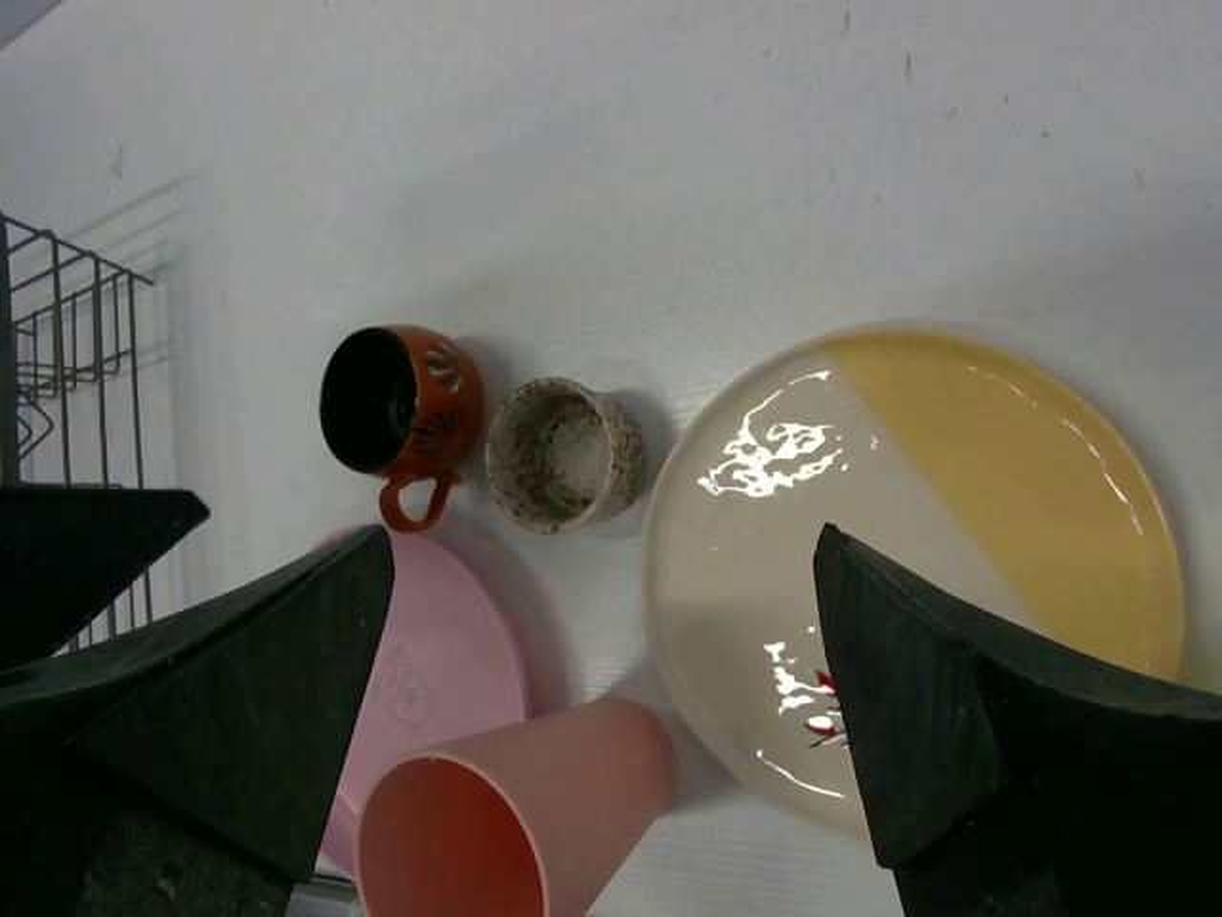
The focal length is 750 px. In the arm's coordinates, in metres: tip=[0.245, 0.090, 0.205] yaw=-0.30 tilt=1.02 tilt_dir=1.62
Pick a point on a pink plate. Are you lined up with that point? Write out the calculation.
Pink plate: pixel (447, 679)
Spot straight below the gripper: (842, 519)
Offset right in the picture ≈ -0.214 m
Offset up in the picture ≈ -0.092 m
Picture right, in the arm's axes = (cos(yaw), sin(yaw)) = (cos(-0.30), sin(-0.30)) = (0.955, -0.296)
Picture up, in the arm's axes = (-sin(yaw), cos(yaw)) = (0.296, 0.955)
Move = offset right × picture right + offset up × picture up = -0.214 × (0.955, -0.296) + (-0.092) × (0.296, 0.955) = (-0.232, -0.025) m
Goal = tip + move = (0.245, 0.090) + (-0.232, -0.025) = (0.013, 0.065) m
Distance to move = √((-0.232)² + (-0.025)²) = 0.233 m
Lined up (within 0.02 m)? 0.233 ≥ 0.02, so no
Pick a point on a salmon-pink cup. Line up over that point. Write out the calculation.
Salmon-pink cup: pixel (478, 839)
Spot straight below the gripper: (842, 519)
Offset right in the picture ≈ -0.129 m
Offset up in the picture ≈ -0.132 m
Picture right, in the arm's axes = (cos(yaw), sin(yaw)) = (cos(-0.30), sin(-0.30)) = (0.955, -0.296)
Picture up, in the arm's axes = (-sin(yaw), cos(yaw)) = (0.296, 0.955)
Move = offset right × picture right + offset up × picture up = -0.129 × (0.955, -0.296) + (-0.132) × (0.296, 0.955) = (-0.162, -0.088) m
Goal = tip + move = (0.245, 0.090) + (-0.162, -0.088) = (0.083, 0.002) m
Distance to move = √((-0.162)² + (-0.088)²) = 0.184 m
Lined up before moving (within 0.02 m)? 0.184 ≥ 0.02, so no
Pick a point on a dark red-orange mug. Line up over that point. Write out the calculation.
Dark red-orange mug: pixel (388, 373)
Spot straight below the gripper: (842, 519)
Offset right in the picture ≈ -0.236 m
Offset up in the picture ≈ 0.076 m
Picture right, in the arm's axes = (cos(yaw), sin(yaw)) = (cos(-0.30), sin(-0.30)) = (0.955, -0.296)
Picture up, in the arm's axes = (-sin(yaw), cos(yaw)) = (0.296, 0.955)
Move = offset right × picture right + offset up × picture up = -0.236 × (0.955, -0.296) + 0.076 × (0.296, 0.955) = (-0.203, 0.142) m
Goal = tip + move = (0.245, 0.090) + (-0.203, 0.142) = (0.042, 0.232) m
Distance to move = √((-0.203)² + 0.142²) = 0.248 m
Lined up before moving (within 0.02 m)? 0.248 ≥ 0.02, so no
